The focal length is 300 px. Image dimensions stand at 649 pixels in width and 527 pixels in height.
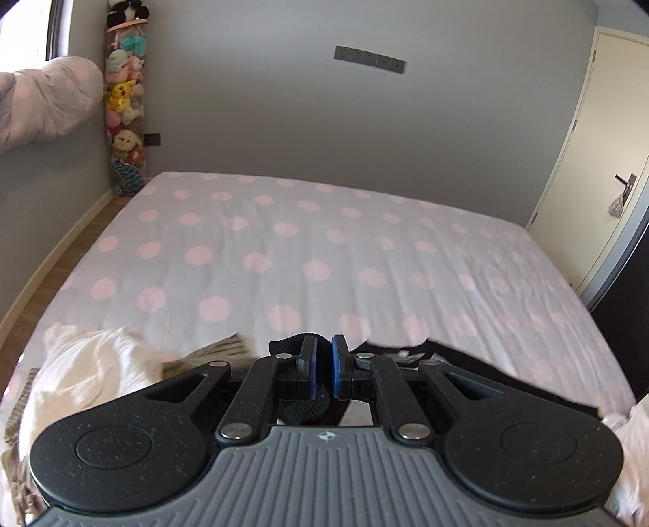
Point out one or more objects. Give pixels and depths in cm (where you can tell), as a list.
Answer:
- plush toy column (123, 101): 131.6 cm
- door (600, 161)
- bed (304, 243): 85.4 cm

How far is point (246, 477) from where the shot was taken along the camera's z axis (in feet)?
0.150

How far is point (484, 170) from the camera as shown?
6.293 ft

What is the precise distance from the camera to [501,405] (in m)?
0.062

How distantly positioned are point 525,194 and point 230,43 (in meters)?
2.442

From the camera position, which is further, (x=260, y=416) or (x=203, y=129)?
(x=203, y=129)

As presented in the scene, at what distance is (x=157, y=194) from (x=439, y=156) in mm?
1715

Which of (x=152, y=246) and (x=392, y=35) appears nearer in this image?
(x=152, y=246)

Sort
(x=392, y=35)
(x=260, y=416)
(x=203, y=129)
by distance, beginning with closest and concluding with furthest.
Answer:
1. (x=260, y=416)
2. (x=392, y=35)
3. (x=203, y=129)

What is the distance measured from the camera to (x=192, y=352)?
521 millimetres

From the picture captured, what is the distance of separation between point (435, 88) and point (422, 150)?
17.32 inches

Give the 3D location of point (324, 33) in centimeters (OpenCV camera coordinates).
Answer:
(-1.3, -138.7, 137.5)

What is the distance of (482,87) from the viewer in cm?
155.0

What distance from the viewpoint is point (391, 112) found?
1.682m

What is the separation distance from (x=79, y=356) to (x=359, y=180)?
1863mm

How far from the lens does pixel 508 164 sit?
189.3 centimetres

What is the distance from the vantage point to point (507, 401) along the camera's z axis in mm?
64

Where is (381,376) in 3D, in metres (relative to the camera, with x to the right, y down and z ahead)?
(0.017, 0.032, 0.087)
